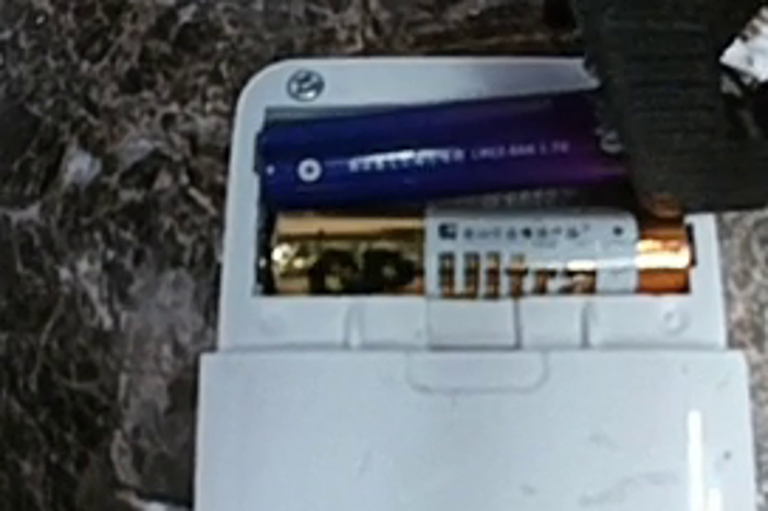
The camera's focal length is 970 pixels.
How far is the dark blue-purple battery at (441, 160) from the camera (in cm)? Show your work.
Physical size: about 1.0 cm
Opposite edges: (436, 104), (445, 200)
Size in pixels = sqrt((445 - 436)^2 + (200 - 104)^2) = 96 px
Distance = focal length * physical size / size in pixels = 970 * 1.0 / 96 = 10.1 cm
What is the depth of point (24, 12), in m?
0.119
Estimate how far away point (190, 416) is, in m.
0.107
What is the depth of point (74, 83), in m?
0.116
